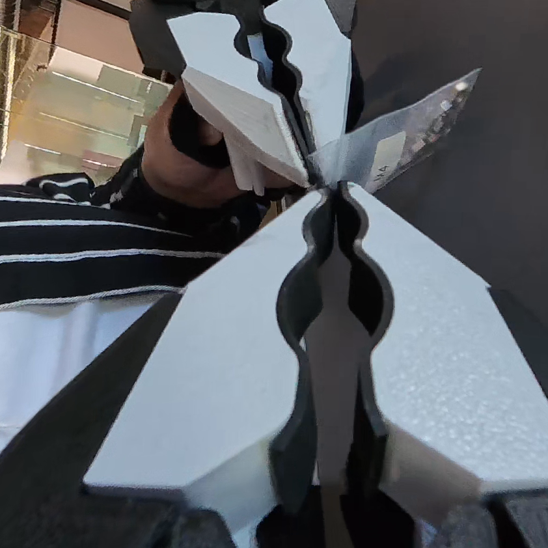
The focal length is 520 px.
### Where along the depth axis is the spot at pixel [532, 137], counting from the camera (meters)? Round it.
0.14m

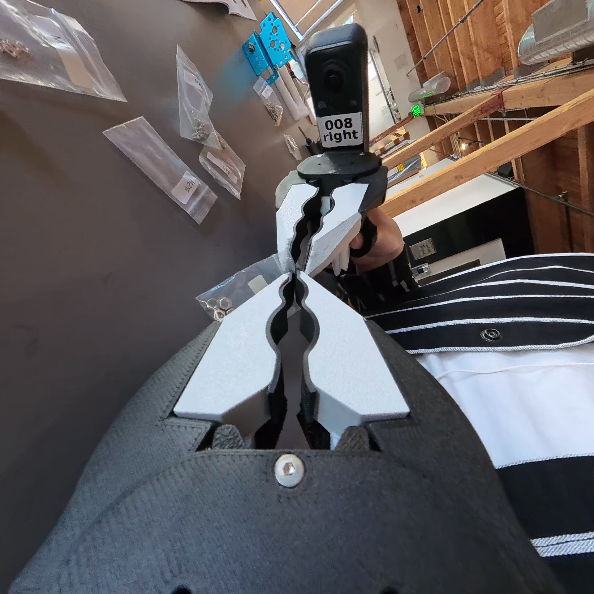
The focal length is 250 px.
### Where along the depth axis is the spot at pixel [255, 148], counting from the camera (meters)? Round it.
0.28m

